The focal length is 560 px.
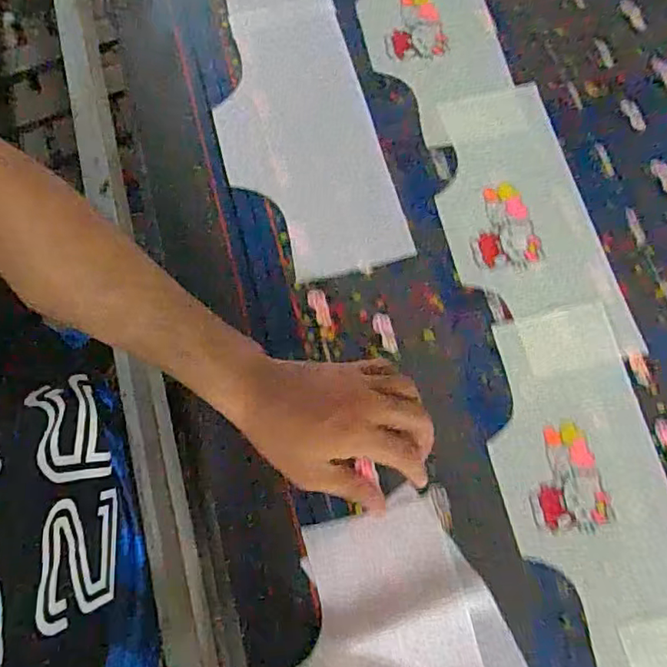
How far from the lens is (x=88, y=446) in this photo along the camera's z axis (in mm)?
349

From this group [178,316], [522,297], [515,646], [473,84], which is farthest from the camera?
[473,84]

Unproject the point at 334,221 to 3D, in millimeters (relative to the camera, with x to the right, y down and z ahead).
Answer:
(1, -108, 537)

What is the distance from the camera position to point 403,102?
22.33 inches

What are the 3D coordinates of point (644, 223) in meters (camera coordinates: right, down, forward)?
(0.294, -0.105, 0.542)

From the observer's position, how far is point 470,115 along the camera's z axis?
564 mm

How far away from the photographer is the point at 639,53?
0.599m

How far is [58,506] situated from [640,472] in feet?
1.454

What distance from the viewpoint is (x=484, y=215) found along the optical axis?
537mm

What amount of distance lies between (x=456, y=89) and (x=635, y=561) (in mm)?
459

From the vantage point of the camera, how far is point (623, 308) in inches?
20.49

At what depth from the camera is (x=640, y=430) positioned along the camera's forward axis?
19.27 inches

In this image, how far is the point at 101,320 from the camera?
0.363m

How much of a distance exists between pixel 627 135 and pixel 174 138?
0.461 m

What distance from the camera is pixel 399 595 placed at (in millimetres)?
453

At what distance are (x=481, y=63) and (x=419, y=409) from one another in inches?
15.01

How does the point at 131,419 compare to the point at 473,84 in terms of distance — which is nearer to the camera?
the point at 131,419

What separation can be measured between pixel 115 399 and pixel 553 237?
0.419m

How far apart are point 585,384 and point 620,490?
0.089 meters

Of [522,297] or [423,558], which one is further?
[522,297]

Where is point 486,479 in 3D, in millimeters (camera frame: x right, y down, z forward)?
(127, 121, 483)

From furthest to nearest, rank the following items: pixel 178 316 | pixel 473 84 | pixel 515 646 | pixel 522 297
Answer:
1. pixel 473 84
2. pixel 522 297
3. pixel 515 646
4. pixel 178 316

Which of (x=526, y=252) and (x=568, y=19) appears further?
(x=568, y=19)
